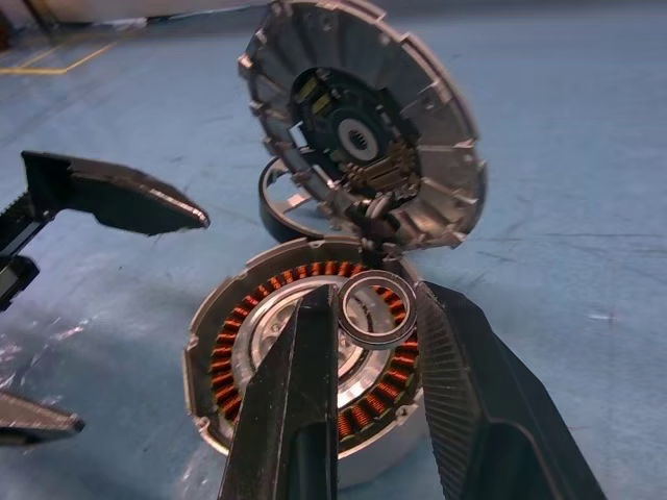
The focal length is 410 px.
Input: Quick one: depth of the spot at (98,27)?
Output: 85.5 centimetres
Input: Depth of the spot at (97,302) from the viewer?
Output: 22.3 centimetres
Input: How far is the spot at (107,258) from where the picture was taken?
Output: 24.9 centimetres
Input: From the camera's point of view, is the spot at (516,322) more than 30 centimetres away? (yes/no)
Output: No
